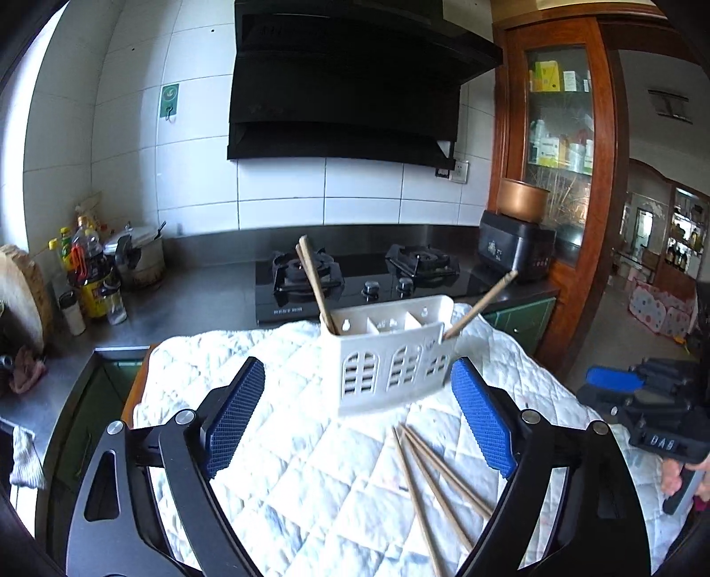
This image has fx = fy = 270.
**Question:** whats closer to the camera the loose sticks at pixel <432, 481> or the surface at <440, 272>
**Answer:** The loose sticks at pixel <432, 481>.

**Question:** Give me the depth of the surface at <512, 289>.
**Answer:** About 86.7 cm.

**Question:** Report the depth value at the surface at <298, 119>.
**Answer:** About 76.6 cm.

**Question:** what depth is the surface at <243, 139> at
**Answer:** About 76.0 cm.

**Question:** how far is it the surface at <243, 139> to the loose sticks at pixel <432, 481>
**Answer:** About 99.9 cm.

